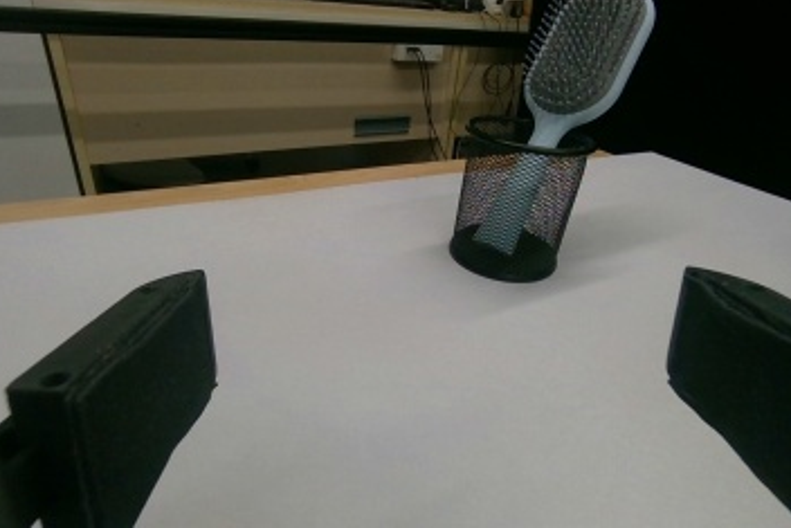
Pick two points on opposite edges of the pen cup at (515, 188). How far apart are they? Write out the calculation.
Actual size ≈ 12.2 cm
Edges: (490, 278), (533, 126)
Size in pixels = √((533 − 490)² + (278 − 126)²) = 158 px
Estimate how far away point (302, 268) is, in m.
0.344
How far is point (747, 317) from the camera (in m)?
0.074
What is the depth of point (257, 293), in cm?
31.4
